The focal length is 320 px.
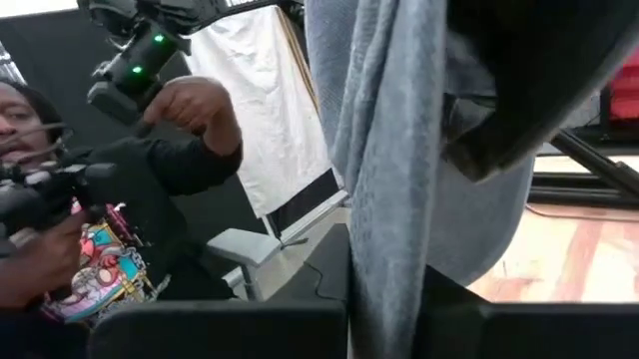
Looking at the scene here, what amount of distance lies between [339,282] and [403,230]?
17mm

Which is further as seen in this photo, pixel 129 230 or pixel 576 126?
pixel 576 126

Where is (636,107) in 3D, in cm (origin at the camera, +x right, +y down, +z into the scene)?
(188.6, -44.4, 190.0)

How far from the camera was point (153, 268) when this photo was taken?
67.2 cm

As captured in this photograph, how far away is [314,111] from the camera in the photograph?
267.4cm

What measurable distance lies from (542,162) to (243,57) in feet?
6.639

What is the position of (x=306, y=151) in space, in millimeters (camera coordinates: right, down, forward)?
(-119, -247, 2618)

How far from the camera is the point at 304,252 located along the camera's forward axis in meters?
2.218

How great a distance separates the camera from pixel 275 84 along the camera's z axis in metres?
2.380

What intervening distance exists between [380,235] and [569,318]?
0.038 meters

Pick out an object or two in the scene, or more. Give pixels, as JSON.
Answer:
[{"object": "table", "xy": [312, 254]}]

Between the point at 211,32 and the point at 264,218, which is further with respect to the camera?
the point at 264,218

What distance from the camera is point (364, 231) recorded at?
7.8cm

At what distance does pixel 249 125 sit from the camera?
7.293 feet

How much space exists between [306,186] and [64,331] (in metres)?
2.088

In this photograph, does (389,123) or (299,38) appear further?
(299,38)

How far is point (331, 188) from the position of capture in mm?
2838

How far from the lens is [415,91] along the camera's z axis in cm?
5.8
